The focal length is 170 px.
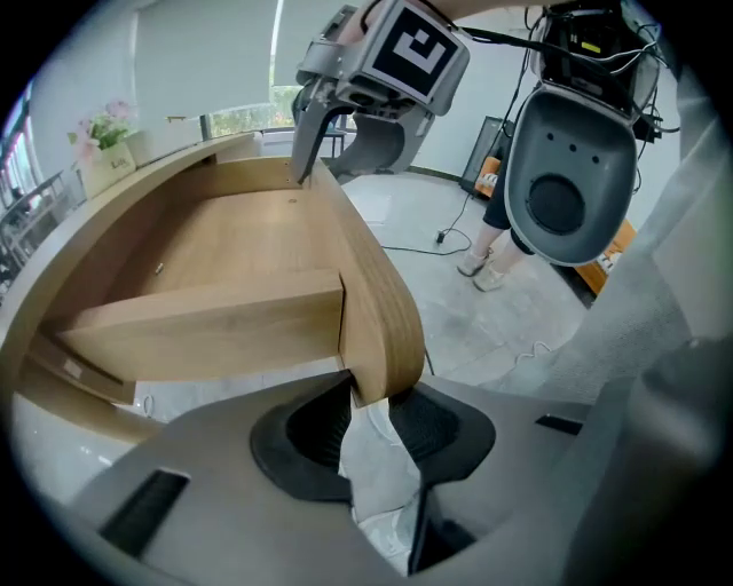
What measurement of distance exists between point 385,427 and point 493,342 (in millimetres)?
488

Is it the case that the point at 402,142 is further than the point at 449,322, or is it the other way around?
the point at 449,322

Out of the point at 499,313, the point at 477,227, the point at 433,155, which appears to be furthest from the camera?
the point at 433,155

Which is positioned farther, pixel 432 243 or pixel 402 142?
pixel 432 243

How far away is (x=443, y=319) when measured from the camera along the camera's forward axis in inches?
23.01

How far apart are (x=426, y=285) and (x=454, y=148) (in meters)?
2.517

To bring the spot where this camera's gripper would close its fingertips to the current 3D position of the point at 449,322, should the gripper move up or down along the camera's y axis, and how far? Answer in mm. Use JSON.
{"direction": "down", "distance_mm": 65}

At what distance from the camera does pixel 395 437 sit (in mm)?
330

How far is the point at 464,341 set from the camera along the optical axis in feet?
1.760

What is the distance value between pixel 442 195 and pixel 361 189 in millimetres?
893

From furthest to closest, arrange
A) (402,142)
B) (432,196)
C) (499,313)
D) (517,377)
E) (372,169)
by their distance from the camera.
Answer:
1. (432,196)
2. (499,313)
3. (517,377)
4. (372,169)
5. (402,142)

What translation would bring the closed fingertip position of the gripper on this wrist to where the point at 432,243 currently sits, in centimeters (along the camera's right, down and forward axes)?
(35.5, -31.1, 80.2)

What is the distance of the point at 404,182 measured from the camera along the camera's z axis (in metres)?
1.687

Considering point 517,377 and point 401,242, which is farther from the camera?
point 401,242

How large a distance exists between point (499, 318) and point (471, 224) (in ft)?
2.935

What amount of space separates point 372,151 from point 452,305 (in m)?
0.636

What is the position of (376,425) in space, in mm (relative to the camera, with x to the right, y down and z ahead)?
(22, 325, 350)

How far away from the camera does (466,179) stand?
2.051 m

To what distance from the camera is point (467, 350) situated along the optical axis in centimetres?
51.6

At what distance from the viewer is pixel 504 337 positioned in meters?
0.568

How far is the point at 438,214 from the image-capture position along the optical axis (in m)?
1.211

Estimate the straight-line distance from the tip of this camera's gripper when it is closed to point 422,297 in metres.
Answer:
0.569

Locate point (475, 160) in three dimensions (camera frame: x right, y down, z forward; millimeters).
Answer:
(1491, -1768, 1814)

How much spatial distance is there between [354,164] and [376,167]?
0.090ft

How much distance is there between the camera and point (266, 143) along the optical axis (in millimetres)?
1403

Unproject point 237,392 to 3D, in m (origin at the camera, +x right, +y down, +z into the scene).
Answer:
(-0.339, 0.270, 0.351)
